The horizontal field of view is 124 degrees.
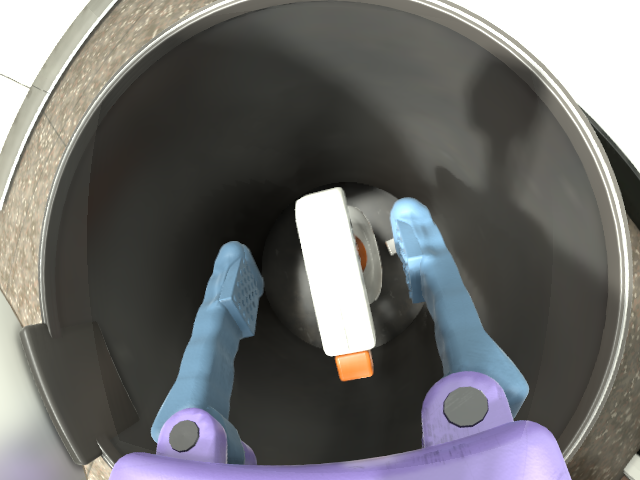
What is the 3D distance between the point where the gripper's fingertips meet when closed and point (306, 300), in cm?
27.5

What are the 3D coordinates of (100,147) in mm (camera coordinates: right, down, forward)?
(-106, -45, 111)

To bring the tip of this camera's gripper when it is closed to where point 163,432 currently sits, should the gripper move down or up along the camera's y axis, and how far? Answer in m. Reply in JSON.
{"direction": "down", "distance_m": 0.045}

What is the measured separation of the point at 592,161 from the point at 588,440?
681 millimetres

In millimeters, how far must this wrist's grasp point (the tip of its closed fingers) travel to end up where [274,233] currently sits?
282

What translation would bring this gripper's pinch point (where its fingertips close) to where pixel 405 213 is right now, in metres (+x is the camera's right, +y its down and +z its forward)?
(0.033, -0.015, -0.020)

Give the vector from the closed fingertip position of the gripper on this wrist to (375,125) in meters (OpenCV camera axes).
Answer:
(0.039, -0.087, 0.065)

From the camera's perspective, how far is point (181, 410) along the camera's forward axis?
0.063 meters

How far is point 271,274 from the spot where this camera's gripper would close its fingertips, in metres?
0.284

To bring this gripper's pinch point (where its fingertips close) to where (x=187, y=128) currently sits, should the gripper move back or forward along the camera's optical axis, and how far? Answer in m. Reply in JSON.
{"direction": "forward", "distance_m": 0.018}

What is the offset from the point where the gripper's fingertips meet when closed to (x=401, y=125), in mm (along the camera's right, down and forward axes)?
(53, -80, 47)

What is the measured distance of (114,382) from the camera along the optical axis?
0.392ft

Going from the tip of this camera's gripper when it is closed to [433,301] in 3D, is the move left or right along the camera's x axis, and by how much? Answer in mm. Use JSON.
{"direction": "right", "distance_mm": 33}

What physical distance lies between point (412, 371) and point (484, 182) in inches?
7.16

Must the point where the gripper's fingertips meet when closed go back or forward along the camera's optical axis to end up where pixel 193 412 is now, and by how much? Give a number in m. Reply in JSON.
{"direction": "back", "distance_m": 0.074}

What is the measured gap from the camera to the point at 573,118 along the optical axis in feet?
0.216

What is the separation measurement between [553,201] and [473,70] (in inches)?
2.51

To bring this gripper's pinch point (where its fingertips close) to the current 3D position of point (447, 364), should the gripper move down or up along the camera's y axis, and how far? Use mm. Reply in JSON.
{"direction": "down", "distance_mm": 27}

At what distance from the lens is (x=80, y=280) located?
0.395ft

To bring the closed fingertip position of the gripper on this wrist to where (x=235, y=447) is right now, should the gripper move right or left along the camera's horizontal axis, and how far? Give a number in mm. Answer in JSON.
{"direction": "left", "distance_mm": 23}
